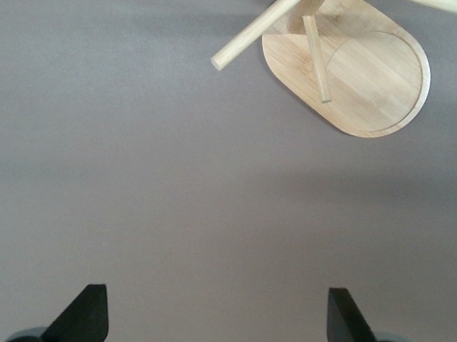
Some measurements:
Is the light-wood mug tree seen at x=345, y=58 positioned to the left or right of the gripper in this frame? Right, no doubt.
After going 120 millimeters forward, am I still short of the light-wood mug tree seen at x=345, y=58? yes
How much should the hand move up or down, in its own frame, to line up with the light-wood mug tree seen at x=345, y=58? Move the gripper 167 millimeters up.
